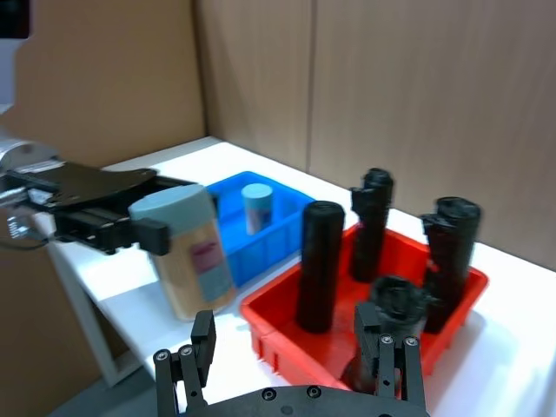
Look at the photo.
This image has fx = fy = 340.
- Can I get the width of the black roll seen at x=323, y=216 (cm)? Reply in plain English.
- Edge to edge, the black roll seen at x=323, y=216 spans 3.7 cm.
- Is the blue box nearer the camera than the black roll seen at x=323, y=216, or is it the reverse? Reply in plain English.
- Of the blue box and the black roll seen at x=323, y=216, nearest the camera position is the black roll.
